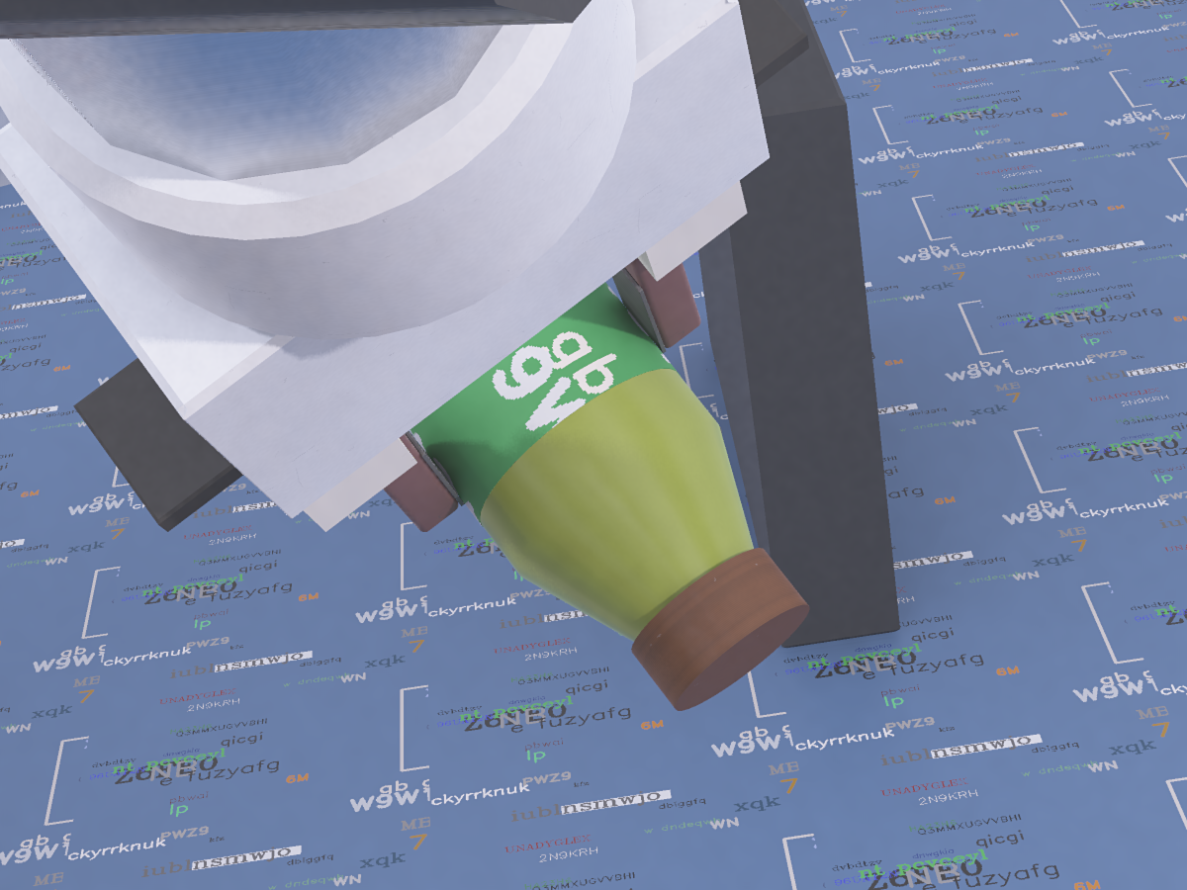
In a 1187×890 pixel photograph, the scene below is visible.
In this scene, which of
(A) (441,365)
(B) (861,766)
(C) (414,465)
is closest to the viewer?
(A) (441,365)

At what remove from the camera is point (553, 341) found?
0.485 m

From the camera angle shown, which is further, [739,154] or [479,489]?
[479,489]

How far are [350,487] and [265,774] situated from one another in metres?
1.554

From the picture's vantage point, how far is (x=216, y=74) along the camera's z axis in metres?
0.270

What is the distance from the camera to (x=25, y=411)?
2.558 meters

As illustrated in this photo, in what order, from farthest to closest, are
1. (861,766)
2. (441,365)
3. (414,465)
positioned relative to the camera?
1. (861,766)
2. (414,465)
3. (441,365)

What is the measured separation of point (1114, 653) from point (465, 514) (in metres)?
0.576

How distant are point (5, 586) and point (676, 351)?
2.072 ft

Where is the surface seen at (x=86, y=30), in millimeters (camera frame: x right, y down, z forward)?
(-45, -37, 242)

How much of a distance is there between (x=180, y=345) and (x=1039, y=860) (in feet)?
4.840

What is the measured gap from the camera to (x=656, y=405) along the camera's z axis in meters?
0.484

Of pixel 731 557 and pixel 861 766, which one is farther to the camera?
pixel 861 766

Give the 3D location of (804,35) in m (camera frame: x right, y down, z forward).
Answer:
(0.031, -0.060, 0.404)

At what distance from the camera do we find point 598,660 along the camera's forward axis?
203.6 centimetres

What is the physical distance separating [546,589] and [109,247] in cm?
16.6

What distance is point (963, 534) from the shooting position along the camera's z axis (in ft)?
6.967

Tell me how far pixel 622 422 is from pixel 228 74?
216mm

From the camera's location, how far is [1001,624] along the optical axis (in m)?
2.003

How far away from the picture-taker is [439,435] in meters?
0.493

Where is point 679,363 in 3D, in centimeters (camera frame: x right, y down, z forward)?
(7.6, -7.3, 245.7)

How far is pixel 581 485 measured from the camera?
1.565ft

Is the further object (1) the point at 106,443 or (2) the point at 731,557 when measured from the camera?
(2) the point at 731,557
